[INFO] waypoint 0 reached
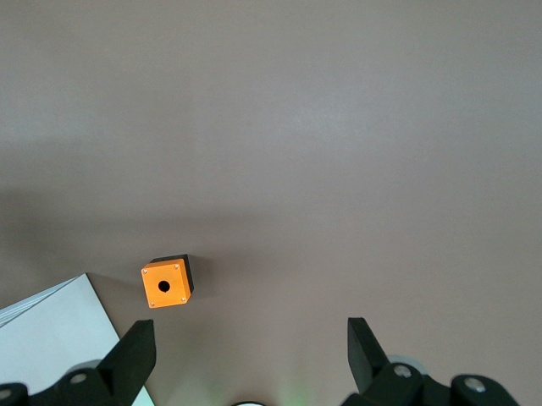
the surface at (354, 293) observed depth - 26.4 inches
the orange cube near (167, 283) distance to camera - 24.0 inches
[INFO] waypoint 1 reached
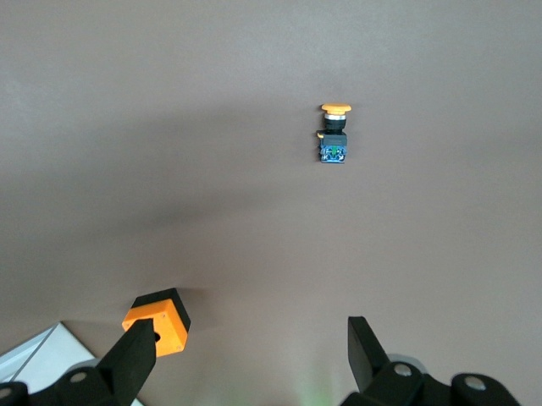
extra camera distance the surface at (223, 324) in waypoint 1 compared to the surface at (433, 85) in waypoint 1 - 5.1 inches
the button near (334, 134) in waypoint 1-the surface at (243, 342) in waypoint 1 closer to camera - the button near (334, 134) in waypoint 1
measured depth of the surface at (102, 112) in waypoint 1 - 17.3 inches
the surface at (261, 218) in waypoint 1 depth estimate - 19.9 inches
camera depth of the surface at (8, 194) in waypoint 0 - 24.9 inches
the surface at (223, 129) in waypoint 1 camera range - 18.0 inches
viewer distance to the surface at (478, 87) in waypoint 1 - 17.7 inches
